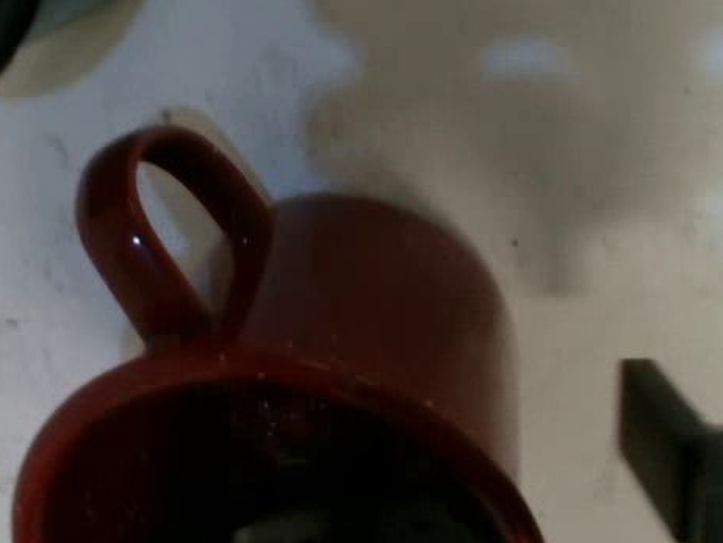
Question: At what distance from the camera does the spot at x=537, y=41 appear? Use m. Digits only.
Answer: 0.222

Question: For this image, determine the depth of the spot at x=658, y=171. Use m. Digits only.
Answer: 0.231

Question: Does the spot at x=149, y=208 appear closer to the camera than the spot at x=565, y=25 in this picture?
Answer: no

